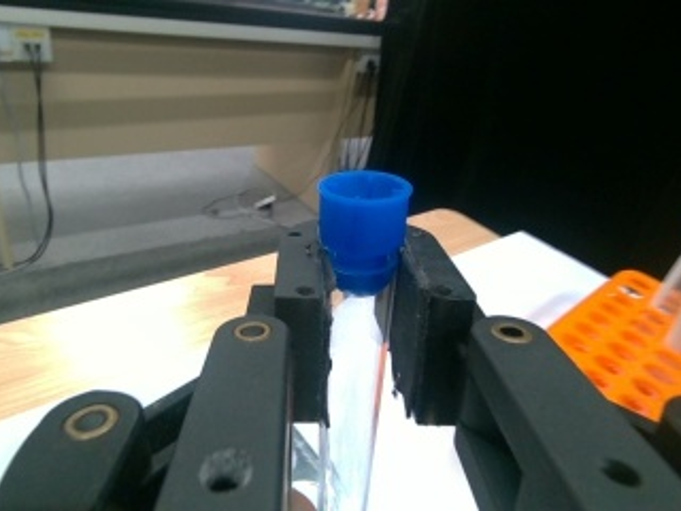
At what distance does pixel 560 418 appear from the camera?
0.187 ft

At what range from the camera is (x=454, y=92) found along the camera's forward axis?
4.313 ft

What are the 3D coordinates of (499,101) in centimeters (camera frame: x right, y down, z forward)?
(41.0, -40.3, 123.5)

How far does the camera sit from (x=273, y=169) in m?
2.163

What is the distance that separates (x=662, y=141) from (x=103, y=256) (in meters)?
1.507

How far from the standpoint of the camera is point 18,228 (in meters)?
1.333

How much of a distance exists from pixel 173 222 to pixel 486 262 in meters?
1.457

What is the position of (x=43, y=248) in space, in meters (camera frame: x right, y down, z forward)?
(-0.946, -0.024, 1.397)

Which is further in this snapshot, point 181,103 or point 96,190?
point 96,190

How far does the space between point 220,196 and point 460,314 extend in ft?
6.439

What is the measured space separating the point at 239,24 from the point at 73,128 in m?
0.556

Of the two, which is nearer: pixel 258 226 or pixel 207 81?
pixel 207 81

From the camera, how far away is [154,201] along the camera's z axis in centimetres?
180.6

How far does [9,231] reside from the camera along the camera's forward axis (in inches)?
51.92

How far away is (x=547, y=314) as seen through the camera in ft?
1.375

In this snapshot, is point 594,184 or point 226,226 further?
point 226,226

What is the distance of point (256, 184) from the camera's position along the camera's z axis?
212.5 centimetres

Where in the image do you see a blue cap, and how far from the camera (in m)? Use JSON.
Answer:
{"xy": [364, 228], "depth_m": 0.090}

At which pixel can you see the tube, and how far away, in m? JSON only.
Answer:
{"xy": [350, 392], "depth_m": 0.104}
